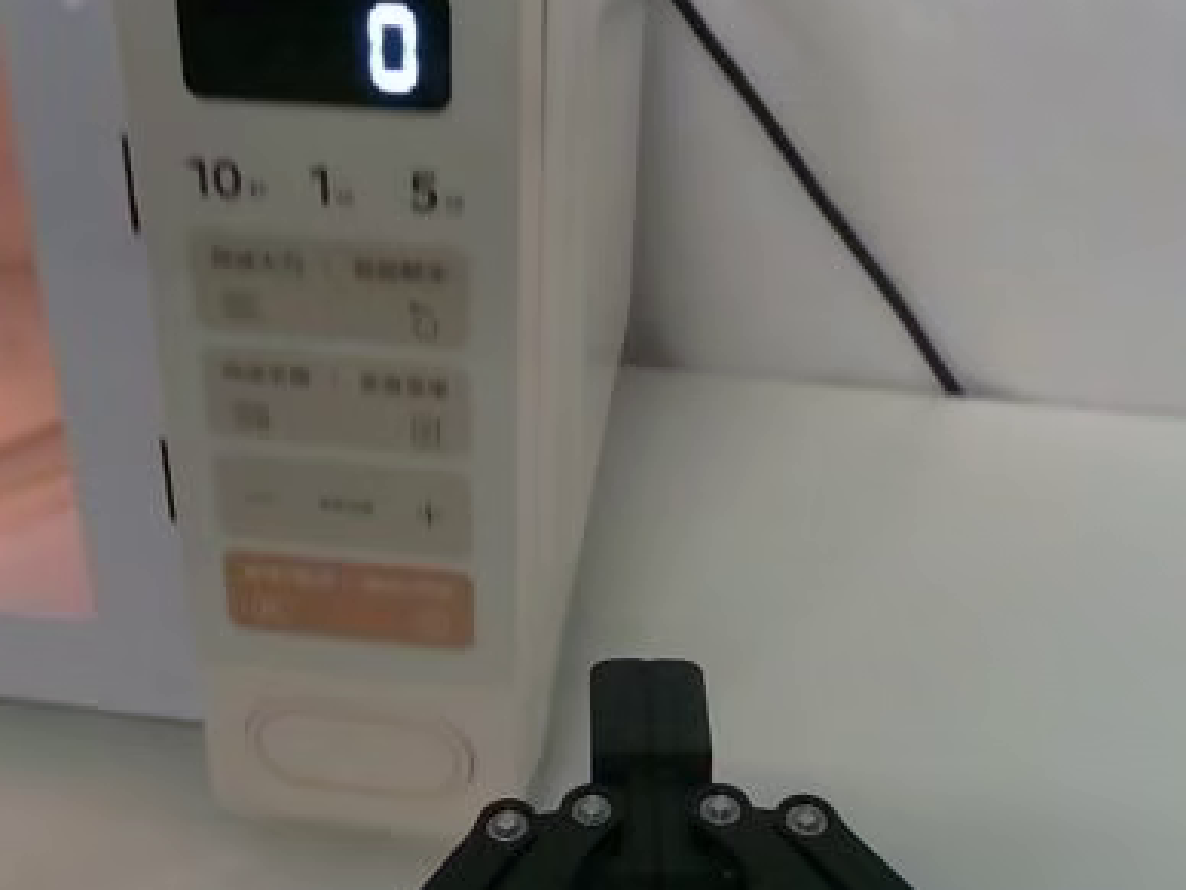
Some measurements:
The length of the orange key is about 5.8 centimeters.
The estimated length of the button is 5.8 centimeters.
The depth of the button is 29.7 centimeters.
